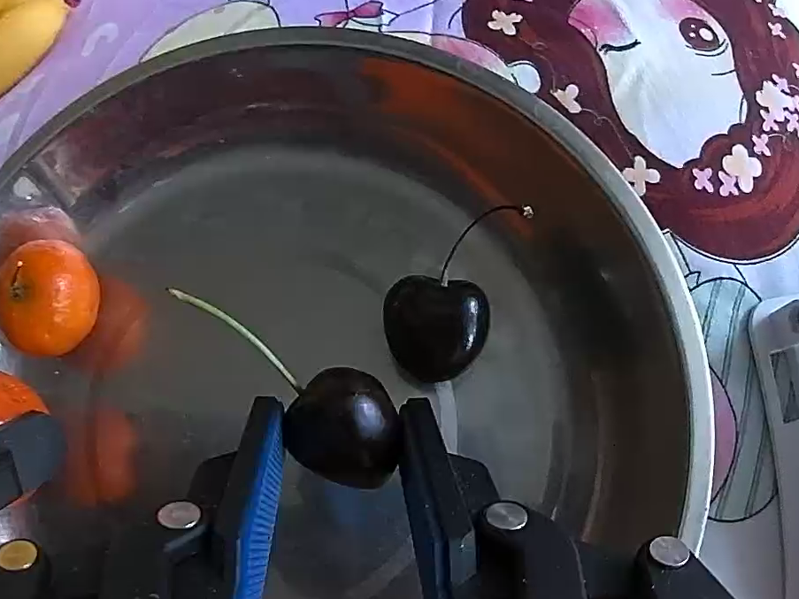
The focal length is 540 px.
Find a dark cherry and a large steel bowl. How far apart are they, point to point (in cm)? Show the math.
Dark cherry: at (343, 426), depth ≈ 10.8 cm
Large steel bowl: at (635, 213), depth ≈ 12.1 cm
Gap in the image plane ≈ 8.7 cm
Depth gap = 12.1 - 10.8 = 1.3 cm
Straight-line distance = sqrt(gap in the image plane^2 + depth gap^2) = sqrt(8.7^2 + 1.3^2) = 8.8 cm
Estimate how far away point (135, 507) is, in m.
0.146
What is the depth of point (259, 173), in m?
0.179
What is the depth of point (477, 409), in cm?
14.2
